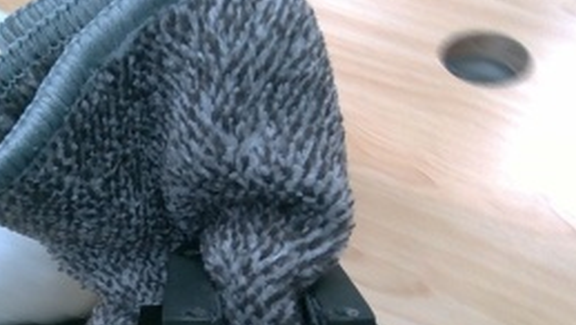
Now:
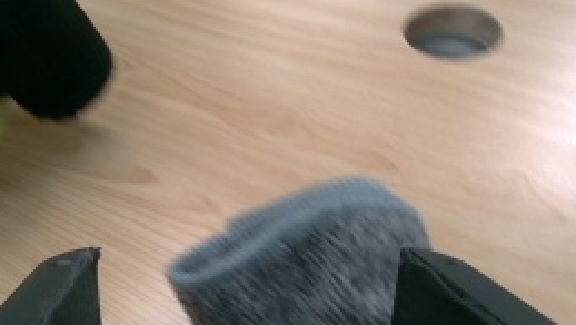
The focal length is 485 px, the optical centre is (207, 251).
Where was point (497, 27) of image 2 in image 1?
[525, 55]
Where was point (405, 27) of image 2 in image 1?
[443, 51]
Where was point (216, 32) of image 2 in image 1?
hidden
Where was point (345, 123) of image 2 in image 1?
[388, 140]
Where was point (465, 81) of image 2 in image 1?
[497, 105]
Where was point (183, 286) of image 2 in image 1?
moved
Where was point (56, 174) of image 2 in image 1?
hidden
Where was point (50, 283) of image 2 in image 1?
on the gripper
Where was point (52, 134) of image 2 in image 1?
hidden
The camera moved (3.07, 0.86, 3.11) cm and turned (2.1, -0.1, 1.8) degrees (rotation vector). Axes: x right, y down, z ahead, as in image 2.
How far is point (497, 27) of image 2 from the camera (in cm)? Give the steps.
In image 1: (525, 55)
Lens distortion: small
Corrected for the turn = (525, 55) rotated by (-2.1, 0.1, -1.8) degrees = (516, 65)
Shift in y = 65 - 27 = 38 px
Pixels from centre = 65 - 251 = -186 px
Depth = (focal length × move down - pixels from centre × move ahead) / shift = (485 × 0.86 - (-186) × 3.11) / 38 = (417.1 - (-578.46)) / 38 = 995.56 / 38 = 26.2 cm
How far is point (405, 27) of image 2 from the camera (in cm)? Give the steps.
In image 1: (443, 51)
Lens distortion: small
Corrected for the turn = (443, 51) rotated by (-2.1, 0.1, -1.8) degrees = (435, 64)
Shift in y = 64 - 27 = 37 px
Pixels from centre = 64 - 251 = -187 px
Depth = (focal length × move down - pixels from centre × move ahead) / shift = (485 × 0.86 - (-187) × 3.11) / 37 = (417.1 - (-581.57)) / 37 = 998.67 / 37 = 27.0 cm
